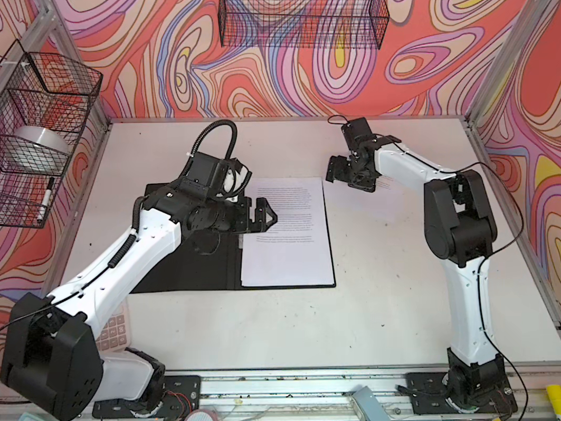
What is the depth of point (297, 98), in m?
1.230
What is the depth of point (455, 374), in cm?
66.7
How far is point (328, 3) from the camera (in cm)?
99.9
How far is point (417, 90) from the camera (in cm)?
121.0
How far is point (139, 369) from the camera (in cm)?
61.2
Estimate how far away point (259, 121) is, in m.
1.265
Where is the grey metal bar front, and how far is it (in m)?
(367, 402), 0.712 m
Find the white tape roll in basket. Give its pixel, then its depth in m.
(44, 137), 0.739 m
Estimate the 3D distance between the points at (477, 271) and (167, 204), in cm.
50.0
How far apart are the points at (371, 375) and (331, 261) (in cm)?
24.9
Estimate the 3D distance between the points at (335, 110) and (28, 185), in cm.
87.5
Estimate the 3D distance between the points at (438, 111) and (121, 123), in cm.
104.2
